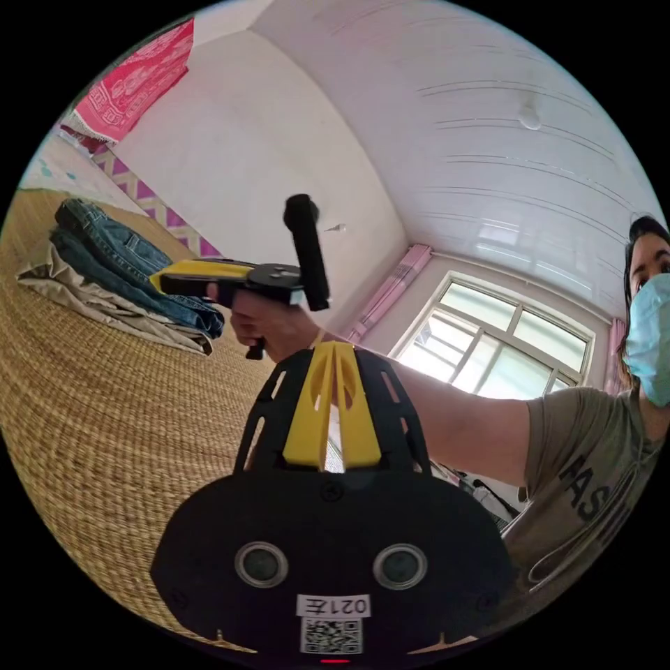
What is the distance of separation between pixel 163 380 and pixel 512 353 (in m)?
2.558

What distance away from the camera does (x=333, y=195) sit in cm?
181.3

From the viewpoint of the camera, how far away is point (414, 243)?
270.3 cm

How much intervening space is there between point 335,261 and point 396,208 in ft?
4.098

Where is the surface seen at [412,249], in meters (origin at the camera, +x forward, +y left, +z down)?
(2.634, -1.133, -1.350)

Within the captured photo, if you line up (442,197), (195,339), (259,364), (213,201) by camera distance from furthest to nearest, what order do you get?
(442,197) → (213,201) → (259,364) → (195,339)

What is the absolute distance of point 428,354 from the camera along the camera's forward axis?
218.5 centimetres

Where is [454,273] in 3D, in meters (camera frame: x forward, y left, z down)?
(2.301, -1.596, -0.904)

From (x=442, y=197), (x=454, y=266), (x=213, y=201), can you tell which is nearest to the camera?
(x=213, y=201)

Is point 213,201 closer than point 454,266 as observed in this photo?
Yes

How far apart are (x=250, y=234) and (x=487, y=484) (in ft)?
10.231

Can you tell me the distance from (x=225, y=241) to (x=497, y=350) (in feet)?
9.665

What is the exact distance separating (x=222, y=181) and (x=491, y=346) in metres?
3.118

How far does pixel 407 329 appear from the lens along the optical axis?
2.318 metres

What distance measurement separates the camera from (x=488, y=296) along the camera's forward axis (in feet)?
6.709

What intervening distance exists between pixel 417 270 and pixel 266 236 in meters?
2.023

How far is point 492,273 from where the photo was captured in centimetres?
195.7

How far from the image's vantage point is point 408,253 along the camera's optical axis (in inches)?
103.80

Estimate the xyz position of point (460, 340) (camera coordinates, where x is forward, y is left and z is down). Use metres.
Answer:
(2.043, -1.445, 0.002)

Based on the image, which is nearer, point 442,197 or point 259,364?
point 259,364

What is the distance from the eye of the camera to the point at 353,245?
2260mm

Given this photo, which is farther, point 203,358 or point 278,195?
point 278,195

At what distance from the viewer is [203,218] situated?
49.54 inches
